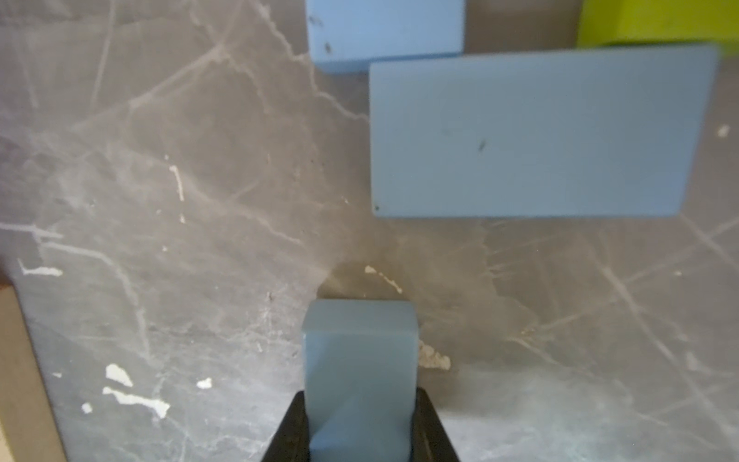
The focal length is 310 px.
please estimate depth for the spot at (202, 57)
roughly 72 millimeters

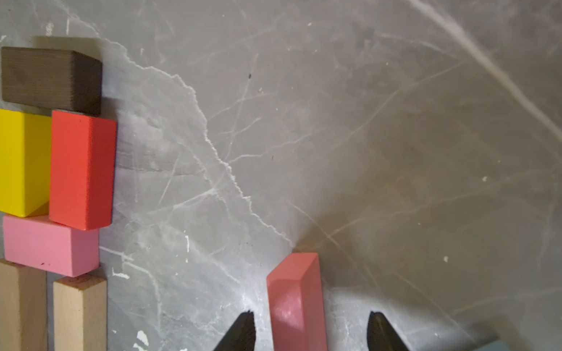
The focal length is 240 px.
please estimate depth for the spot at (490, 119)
roughly 91 millimeters

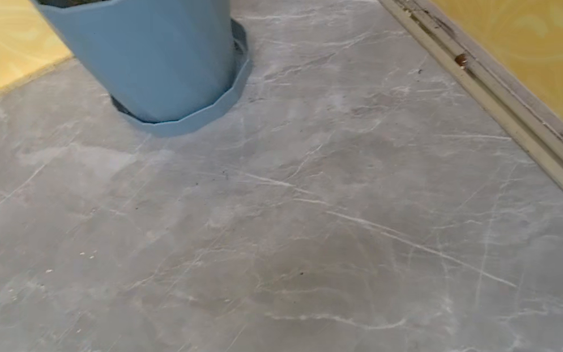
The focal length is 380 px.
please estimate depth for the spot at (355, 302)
roughly 244 millimeters

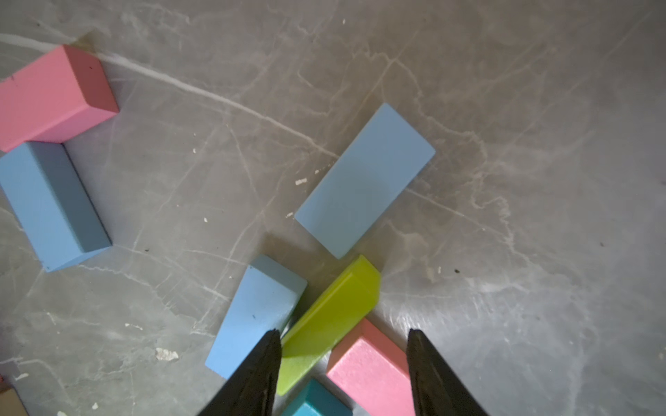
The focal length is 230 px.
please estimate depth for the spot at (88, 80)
roughly 116 millimeters

